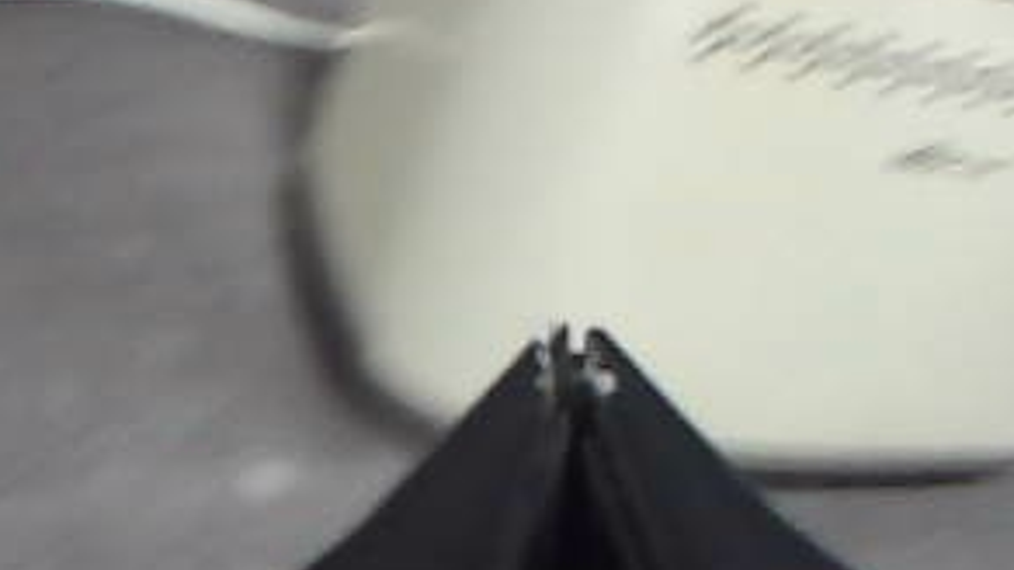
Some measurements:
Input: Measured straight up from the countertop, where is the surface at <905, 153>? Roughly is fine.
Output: 5in
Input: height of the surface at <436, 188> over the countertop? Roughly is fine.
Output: 3in
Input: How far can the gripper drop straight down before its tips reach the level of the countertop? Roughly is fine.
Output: 8in
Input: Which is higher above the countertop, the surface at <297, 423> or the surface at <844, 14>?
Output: the surface at <844, 14>
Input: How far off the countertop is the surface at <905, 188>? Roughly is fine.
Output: 4in
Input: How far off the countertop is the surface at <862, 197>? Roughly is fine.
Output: 4in
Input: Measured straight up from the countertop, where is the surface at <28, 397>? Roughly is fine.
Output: 0in
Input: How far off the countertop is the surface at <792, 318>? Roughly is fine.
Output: 3in
